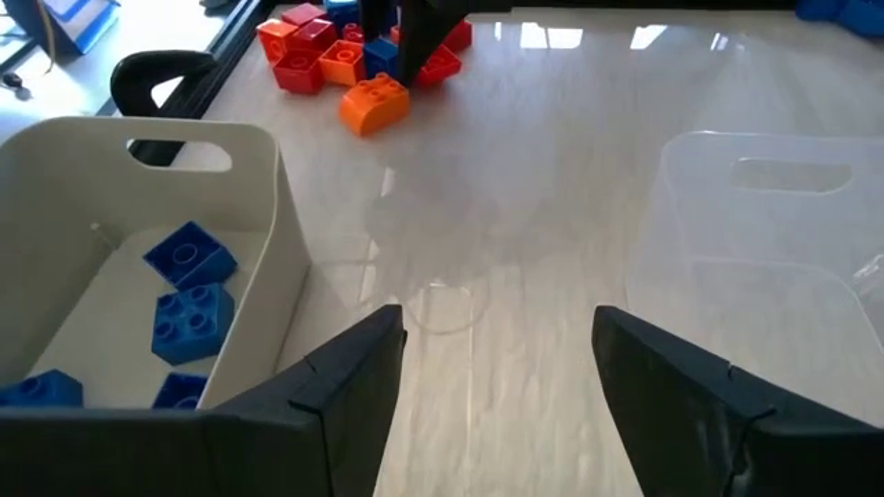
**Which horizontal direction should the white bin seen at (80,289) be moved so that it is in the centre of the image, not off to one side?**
right

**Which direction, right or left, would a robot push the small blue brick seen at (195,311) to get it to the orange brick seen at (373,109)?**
right

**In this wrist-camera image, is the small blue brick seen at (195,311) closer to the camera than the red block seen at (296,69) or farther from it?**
closer

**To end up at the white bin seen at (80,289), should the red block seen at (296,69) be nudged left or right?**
left

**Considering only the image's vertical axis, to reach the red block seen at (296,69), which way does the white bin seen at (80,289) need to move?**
up

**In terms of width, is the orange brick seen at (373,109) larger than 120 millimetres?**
no

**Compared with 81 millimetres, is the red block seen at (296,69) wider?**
no

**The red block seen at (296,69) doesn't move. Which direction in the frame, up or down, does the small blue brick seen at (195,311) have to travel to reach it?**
up

